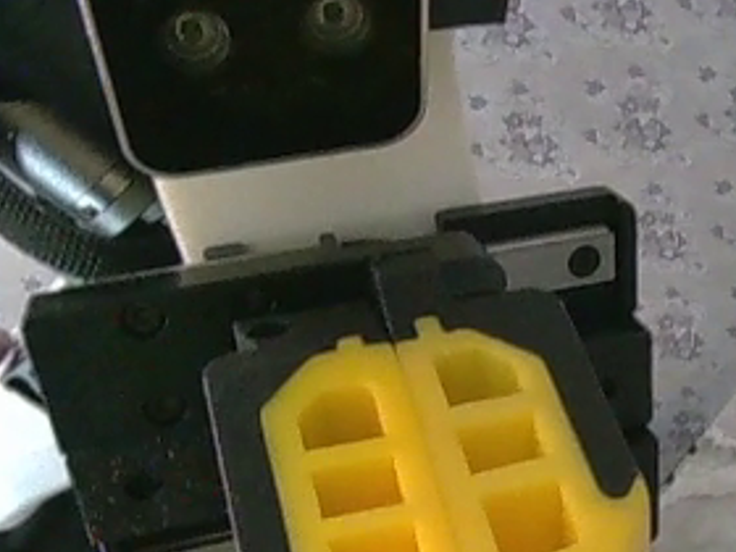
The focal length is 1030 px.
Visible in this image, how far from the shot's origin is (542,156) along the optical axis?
0.773 meters

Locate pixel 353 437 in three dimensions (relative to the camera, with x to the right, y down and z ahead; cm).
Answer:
(-0.2, 2.2, 14.3)

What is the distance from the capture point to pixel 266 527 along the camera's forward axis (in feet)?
0.406

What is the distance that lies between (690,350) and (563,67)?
0.815ft

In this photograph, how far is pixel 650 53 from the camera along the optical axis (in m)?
0.754

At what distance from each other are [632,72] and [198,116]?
2.156 ft

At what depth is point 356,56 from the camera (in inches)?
5.81

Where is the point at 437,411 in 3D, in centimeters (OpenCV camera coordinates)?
(0.9, 1.8, 13.5)

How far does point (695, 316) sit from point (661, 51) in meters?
0.209

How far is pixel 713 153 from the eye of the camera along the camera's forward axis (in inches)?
30.40

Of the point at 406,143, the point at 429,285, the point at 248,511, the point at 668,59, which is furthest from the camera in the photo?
the point at 668,59

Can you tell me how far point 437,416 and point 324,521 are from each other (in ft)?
0.069

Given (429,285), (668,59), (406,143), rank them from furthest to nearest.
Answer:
(668,59) > (406,143) > (429,285)

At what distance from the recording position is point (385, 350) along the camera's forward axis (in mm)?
145

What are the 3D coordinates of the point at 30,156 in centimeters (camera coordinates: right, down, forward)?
(-6.6, -2.3, 21.8)

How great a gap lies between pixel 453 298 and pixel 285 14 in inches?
1.78

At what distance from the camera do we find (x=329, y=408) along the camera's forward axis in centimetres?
14.0

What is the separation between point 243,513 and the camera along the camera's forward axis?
12.6 cm

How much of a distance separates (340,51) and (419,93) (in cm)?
1.5

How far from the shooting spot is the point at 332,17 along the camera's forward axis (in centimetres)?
14.2

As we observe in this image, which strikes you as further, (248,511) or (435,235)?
(435,235)

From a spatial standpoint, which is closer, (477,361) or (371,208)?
(477,361)

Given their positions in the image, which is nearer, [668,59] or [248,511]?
[248,511]
